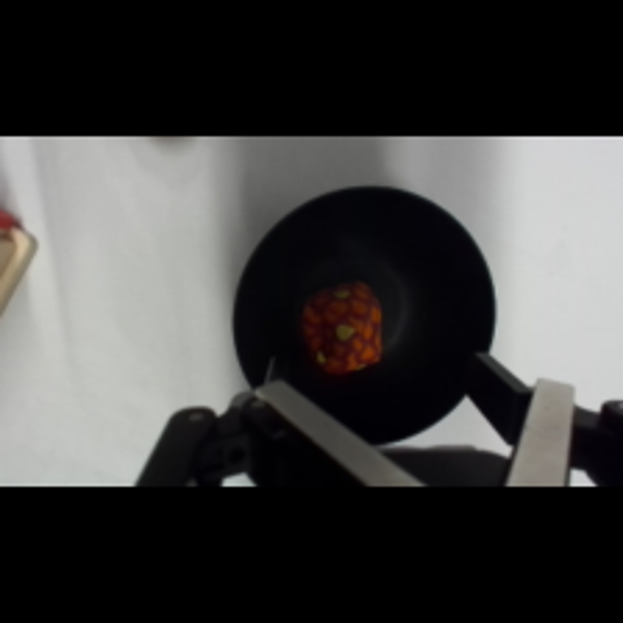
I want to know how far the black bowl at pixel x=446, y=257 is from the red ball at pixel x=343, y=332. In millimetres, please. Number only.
90
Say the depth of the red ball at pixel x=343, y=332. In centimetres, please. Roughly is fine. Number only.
24
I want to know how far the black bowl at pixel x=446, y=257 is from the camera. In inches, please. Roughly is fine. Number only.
9
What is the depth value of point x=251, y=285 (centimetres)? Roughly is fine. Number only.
21
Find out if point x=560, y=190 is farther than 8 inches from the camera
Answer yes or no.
yes
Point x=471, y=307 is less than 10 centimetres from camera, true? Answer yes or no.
no
